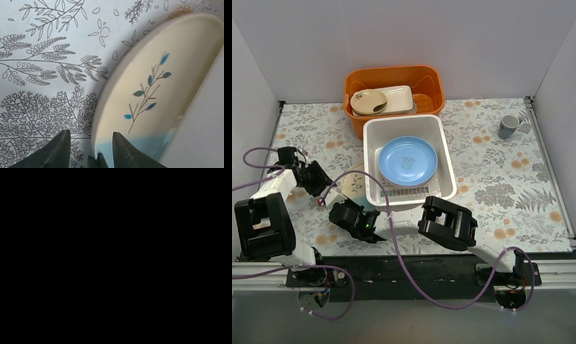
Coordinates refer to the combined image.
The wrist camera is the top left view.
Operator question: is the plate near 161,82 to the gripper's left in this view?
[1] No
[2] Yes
[1] No
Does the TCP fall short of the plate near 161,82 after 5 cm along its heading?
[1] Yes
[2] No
[1] Yes
